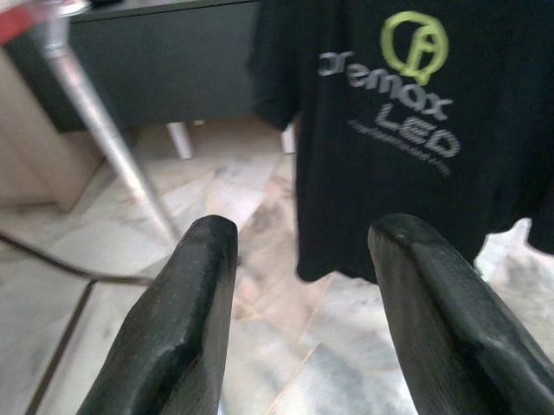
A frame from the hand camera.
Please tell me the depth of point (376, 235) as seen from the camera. The depth is 3.8 inches.
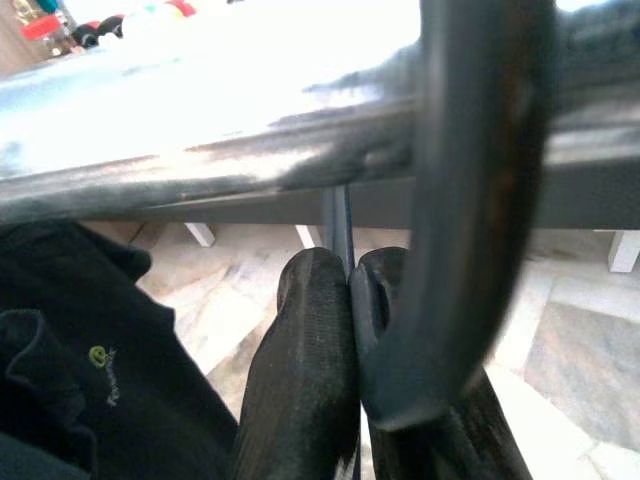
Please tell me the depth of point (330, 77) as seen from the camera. The depth is 2.8 inches.
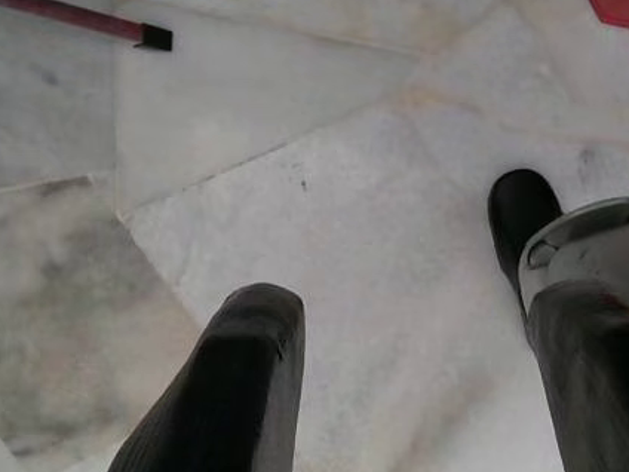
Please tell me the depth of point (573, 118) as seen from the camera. The depth is 22.7 inches.
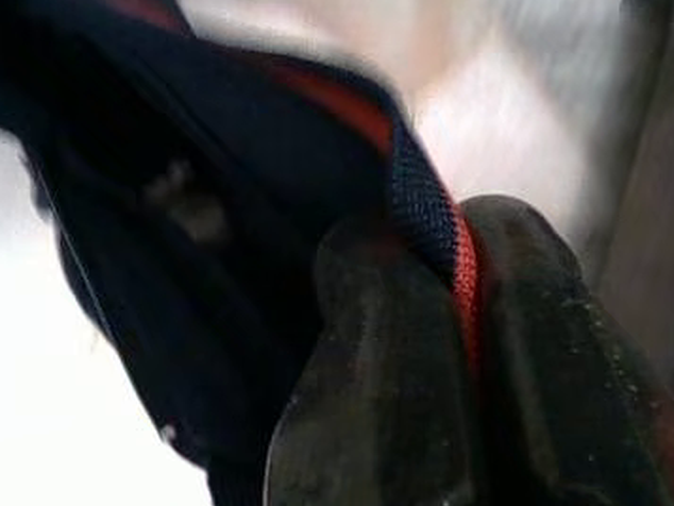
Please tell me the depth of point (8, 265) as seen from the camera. The depth is 22.3 inches.
